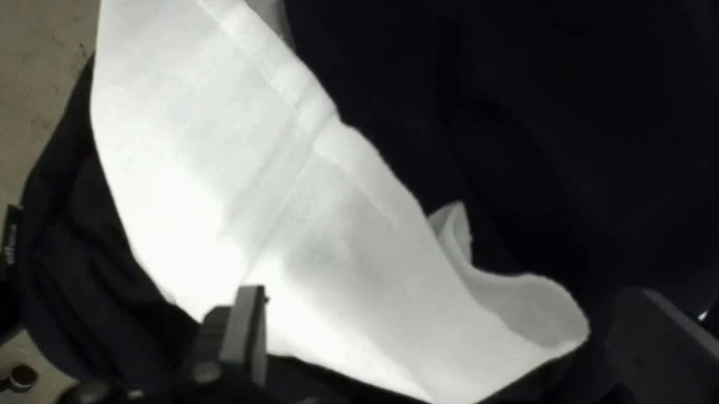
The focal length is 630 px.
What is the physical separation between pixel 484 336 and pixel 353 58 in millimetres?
88

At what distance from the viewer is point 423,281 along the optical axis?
0.168 meters

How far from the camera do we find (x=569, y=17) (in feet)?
0.547

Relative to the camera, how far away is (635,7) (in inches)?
6.39

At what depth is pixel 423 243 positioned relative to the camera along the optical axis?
0.168 metres

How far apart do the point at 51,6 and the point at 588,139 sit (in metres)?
1.232

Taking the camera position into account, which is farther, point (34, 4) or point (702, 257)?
point (34, 4)

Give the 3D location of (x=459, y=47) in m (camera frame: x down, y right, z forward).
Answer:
(-0.042, 0.027, 0.179)

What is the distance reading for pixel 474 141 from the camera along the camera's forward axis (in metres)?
0.174

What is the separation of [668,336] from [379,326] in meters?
0.071

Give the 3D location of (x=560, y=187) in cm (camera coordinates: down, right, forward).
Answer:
(-0.3, 5.2, 16.8)

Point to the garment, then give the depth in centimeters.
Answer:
(541,98), 16.7 centimeters

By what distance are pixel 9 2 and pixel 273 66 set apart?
47.74 inches

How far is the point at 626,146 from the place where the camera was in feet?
0.537

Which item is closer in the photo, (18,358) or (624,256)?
(624,256)

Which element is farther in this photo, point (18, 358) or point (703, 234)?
point (18, 358)

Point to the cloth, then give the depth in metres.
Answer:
(281, 184), 0.189 metres

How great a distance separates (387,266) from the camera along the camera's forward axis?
0.571 ft

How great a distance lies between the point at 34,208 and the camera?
0.697ft
